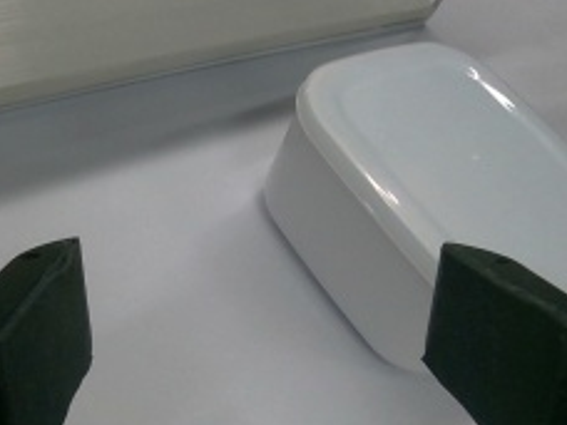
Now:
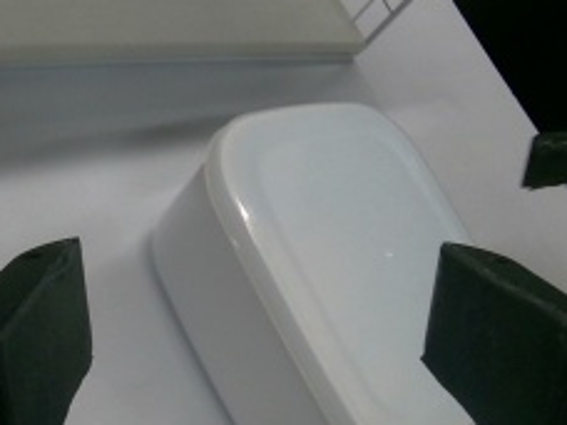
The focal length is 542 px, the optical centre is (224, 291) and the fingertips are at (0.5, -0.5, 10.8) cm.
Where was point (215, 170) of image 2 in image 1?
[305, 110]
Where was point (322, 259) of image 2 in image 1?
[413, 166]
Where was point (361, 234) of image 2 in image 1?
[449, 144]
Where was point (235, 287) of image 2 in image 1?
[339, 205]
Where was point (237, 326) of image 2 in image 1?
[347, 242]
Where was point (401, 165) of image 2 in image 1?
[480, 85]
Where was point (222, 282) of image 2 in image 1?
[328, 205]
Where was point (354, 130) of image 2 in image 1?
[429, 62]
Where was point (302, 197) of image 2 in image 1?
[386, 121]
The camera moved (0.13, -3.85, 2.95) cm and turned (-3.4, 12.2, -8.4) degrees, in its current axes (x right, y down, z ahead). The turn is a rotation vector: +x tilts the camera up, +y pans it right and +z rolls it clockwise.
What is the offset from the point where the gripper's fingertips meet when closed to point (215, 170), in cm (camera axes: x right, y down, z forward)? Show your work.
Same point in image 1: (305, 110)
Lens distortion: small
Corrected for the turn = (305, 110) rotated by (3.4, -12.2, 8.4) degrees = (218, 82)
Disparity in y = 82 - 170 = -88 px
Pixels from centre = 82 - 291 = -209 px
Depth = (focal length · move down - pixels from centre · move ahead) / disparity = (542 · (-3.85) - (-209) · 2.95) / (-88) = (-2086.7 - (-616.55)) / (-88) = -1470.15 / (-88) = 16.7 cm
Right of the camera = (x - centre x) · depth / focal length = (215 - 224) · 16.7 / 542 = -0.3 cm
Down from the camera = (y - centre y) · depth / focal length = (170 - 291) · 16.7 / 542 = -3.7 cm
From the fingertips = (right, down, depth) - fingertips = (-0.3, -3.7, 16.7) - (0.5, -0.5, 10.8) = (-0.8, -3.2, 5.9) cm
Between the fingers? no
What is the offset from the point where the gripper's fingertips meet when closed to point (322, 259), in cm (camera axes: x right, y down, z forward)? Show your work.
Same point in image 1: (413, 166)
Lens distortion: small
Corrected for the turn = (413, 166) rotated by (3.4, -12.2, 8.4) degrees = (310, 159)
Disparity in y = 159 - 259 = -100 px
Pixels from centre = 159 - 291 = -132 px
Depth = (focal length · move down - pixels from centre · move ahead) / disparity = (542 · (-3.85) - (-132) · 2.95) / (-100) = (-2086.7 - (-389.4)) / (-100) = -1697.3 / (-100) = 17.0 cm
Right of the camera = (x - centre x) · depth / focal length = (322 - 224) · 17.0 / 542 = 3.1 cm
Down from the camera = (y - centre y) · depth / focal length = (259 - 291) · 17.0 / 542 = -1.0 cm
From the fingertips = (right, down, depth) - fingertips = (3.1, -1.0, 17.0) - (0.5, -0.5, 10.8) = (2.6, -0.5, 6.2) cm
Between the fingers? no
